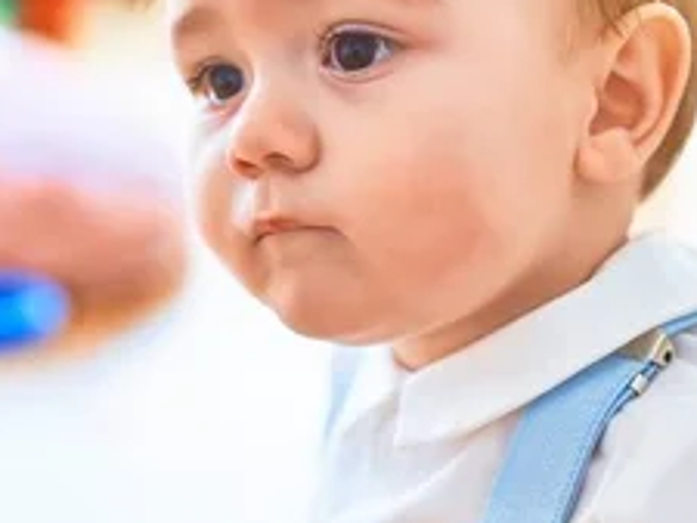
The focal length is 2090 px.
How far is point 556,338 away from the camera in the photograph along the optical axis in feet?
2.45

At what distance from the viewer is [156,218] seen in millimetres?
1722

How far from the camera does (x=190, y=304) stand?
1700 millimetres

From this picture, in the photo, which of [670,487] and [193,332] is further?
[193,332]

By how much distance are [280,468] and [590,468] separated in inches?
28.2

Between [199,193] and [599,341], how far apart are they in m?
0.15

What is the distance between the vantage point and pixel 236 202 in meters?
0.73

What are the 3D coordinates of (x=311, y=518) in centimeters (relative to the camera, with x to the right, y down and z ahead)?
(-1, 10, 83)

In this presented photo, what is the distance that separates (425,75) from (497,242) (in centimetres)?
7

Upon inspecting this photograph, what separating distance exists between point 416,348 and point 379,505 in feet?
0.21

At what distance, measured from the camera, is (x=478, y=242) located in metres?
0.72

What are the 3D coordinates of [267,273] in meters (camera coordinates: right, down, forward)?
(-0.03, 0.00, 0.73)

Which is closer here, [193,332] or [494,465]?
[494,465]

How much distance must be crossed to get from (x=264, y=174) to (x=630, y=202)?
0.51 ft

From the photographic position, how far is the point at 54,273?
1695 mm

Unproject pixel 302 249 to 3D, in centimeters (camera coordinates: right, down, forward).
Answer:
(-2, 0, 72)

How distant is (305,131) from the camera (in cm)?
70

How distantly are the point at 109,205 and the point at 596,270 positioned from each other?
97 cm

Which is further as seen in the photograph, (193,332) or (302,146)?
(193,332)

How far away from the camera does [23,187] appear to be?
168 cm

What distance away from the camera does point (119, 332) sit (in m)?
1.64
